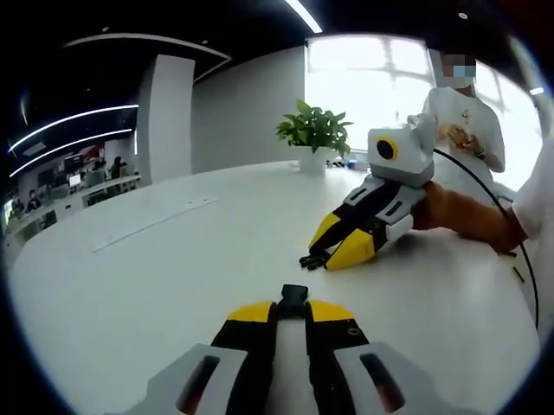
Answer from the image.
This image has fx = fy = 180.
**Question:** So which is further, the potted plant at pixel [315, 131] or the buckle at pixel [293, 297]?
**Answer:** The potted plant

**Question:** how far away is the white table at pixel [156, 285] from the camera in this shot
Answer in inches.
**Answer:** 5.3 inches

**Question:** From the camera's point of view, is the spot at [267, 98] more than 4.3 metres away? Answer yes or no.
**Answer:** No

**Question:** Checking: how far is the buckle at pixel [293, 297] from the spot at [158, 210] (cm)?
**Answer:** 36.7 centimetres

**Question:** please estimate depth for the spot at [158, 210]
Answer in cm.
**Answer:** 33.9 centimetres

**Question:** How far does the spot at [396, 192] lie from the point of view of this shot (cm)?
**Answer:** 19.5 centimetres

